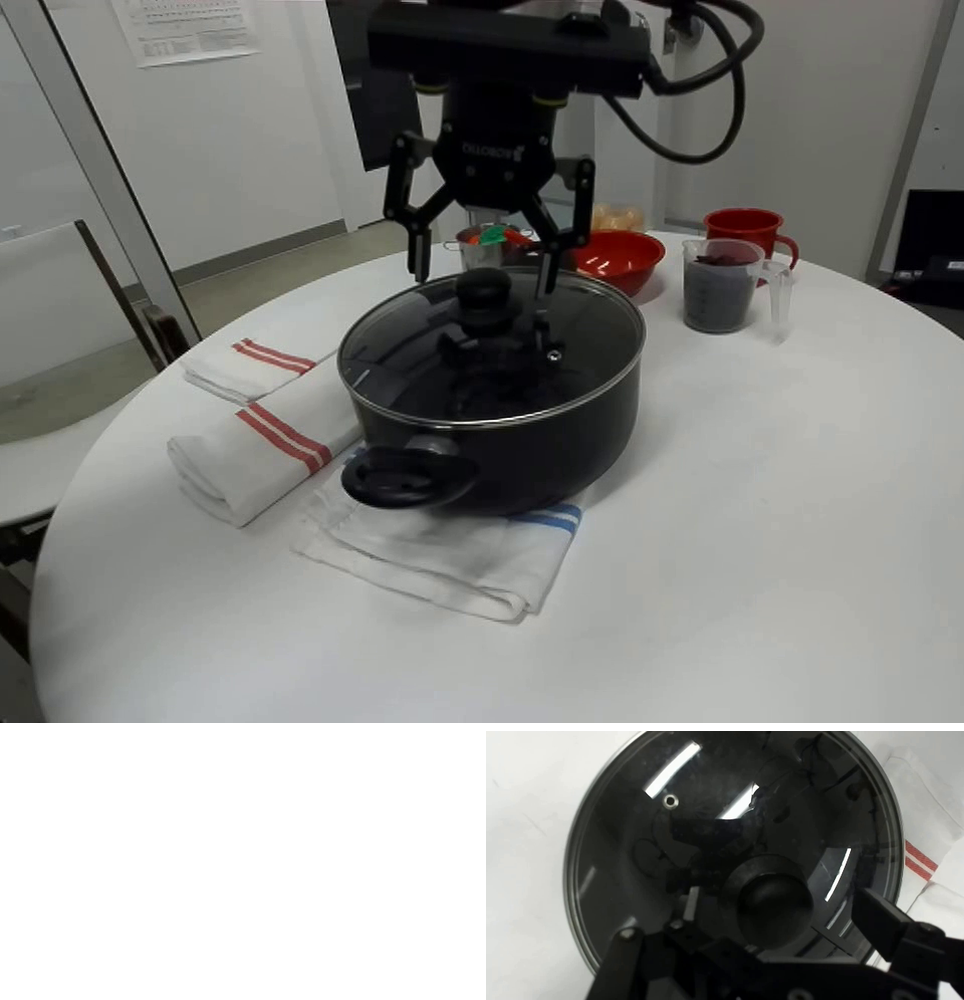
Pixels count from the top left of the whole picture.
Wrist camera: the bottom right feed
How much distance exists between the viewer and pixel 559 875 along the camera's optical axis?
0.28 metres

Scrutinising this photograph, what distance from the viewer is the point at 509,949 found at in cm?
28.4

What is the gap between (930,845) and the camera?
0.35 metres

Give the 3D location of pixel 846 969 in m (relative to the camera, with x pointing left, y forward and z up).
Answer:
(-0.041, 0.093, -0.035)

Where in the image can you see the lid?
(613, 854)

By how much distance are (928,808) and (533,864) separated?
17.50 inches

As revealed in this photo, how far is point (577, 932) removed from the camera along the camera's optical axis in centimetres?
18.8

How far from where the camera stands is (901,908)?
365mm

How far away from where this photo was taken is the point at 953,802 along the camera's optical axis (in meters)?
0.34

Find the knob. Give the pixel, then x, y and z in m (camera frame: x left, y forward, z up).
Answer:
(775, 912), at (-0.027, 0.153, -0.026)

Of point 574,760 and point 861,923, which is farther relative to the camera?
point 574,760

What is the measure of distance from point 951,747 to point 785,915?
0.34 m

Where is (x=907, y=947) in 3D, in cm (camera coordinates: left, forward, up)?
(-6.3, 9.6, -2.8)

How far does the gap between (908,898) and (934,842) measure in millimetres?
79

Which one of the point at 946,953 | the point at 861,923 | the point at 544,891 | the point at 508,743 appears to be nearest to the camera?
the point at 946,953

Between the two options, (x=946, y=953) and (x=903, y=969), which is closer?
(x=903, y=969)

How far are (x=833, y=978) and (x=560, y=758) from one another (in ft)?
0.93

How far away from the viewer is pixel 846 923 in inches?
9.21

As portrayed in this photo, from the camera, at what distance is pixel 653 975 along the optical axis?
0.367 feet
